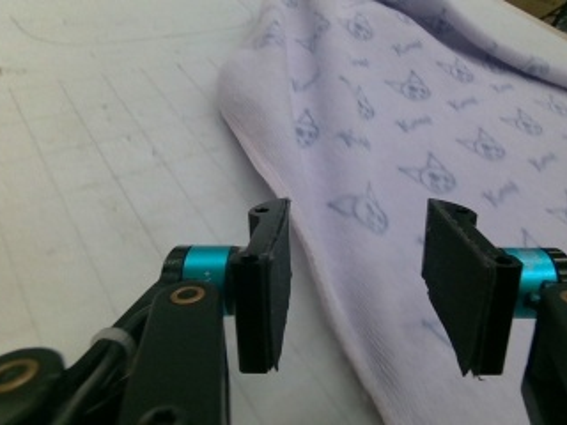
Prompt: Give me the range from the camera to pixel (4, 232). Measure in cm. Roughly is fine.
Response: 14

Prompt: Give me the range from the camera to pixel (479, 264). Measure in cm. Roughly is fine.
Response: 7

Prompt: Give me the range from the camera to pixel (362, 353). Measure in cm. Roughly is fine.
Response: 12

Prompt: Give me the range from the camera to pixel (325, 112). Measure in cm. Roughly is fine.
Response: 21

